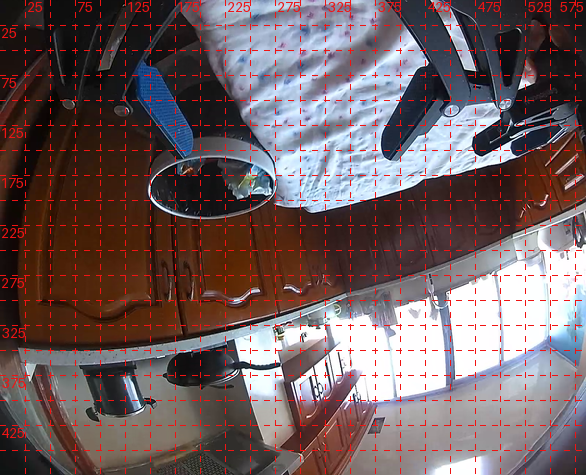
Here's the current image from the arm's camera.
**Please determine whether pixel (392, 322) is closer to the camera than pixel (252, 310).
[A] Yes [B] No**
[B] No

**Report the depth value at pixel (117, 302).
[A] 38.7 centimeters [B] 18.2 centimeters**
[A] 38.7 centimeters

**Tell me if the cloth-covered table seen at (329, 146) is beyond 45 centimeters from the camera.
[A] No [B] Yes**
[A] No

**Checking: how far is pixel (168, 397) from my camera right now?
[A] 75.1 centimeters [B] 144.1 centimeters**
[A] 75.1 centimeters

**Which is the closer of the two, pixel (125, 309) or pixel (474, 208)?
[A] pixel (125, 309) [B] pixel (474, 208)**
[A] pixel (125, 309)

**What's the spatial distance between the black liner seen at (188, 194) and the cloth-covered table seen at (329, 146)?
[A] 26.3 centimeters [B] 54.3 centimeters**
[A] 26.3 centimeters

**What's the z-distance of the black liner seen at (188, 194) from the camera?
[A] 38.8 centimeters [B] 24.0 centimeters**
[A] 38.8 centimeters

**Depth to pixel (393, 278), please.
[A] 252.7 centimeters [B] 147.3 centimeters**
[B] 147.3 centimeters

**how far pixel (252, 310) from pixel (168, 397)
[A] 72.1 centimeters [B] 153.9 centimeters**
[A] 72.1 centimeters

